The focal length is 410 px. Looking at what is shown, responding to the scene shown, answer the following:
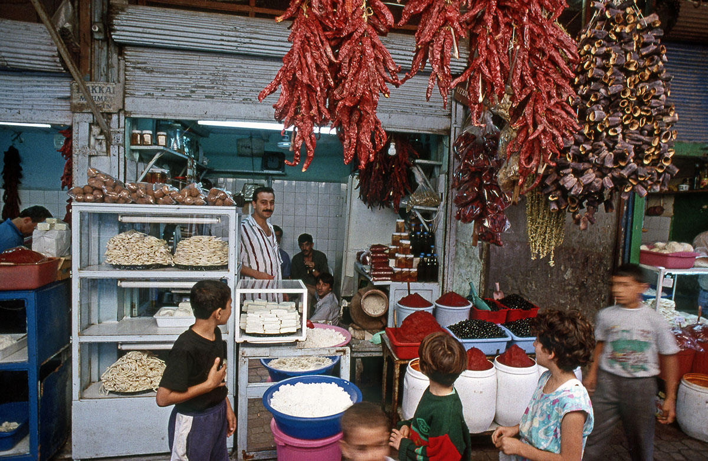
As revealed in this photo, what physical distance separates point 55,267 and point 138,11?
248cm

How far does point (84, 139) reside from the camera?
3.97 meters

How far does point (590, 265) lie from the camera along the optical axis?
494 cm

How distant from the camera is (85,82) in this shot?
12.9ft

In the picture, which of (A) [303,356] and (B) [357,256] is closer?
(A) [303,356]

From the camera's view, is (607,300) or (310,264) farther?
(310,264)

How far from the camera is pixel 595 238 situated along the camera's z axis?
490 cm

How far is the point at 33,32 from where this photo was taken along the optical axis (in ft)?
12.4

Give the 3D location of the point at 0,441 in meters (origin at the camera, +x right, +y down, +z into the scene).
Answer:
(-2.74, 1.64, 3.19)

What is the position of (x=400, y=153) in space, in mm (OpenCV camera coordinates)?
(612, -1004, 5359)

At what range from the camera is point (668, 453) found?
149 inches

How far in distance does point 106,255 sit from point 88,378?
1.14 m

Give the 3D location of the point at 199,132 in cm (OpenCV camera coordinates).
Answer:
(-258, -163, 686)

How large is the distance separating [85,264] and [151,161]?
1253 millimetres

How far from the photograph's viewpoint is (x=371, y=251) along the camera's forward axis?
17.4 ft

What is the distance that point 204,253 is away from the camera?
137 inches

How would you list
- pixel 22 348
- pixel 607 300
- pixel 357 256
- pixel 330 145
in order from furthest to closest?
pixel 330 145 → pixel 357 256 → pixel 607 300 → pixel 22 348

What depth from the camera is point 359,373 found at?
183 inches

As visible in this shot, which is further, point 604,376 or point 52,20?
point 52,20

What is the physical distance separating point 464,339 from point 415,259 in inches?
61.4

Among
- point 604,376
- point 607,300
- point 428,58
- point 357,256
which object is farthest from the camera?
point 357,256

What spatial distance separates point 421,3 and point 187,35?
2.91 metres

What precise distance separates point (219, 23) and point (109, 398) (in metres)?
3.54
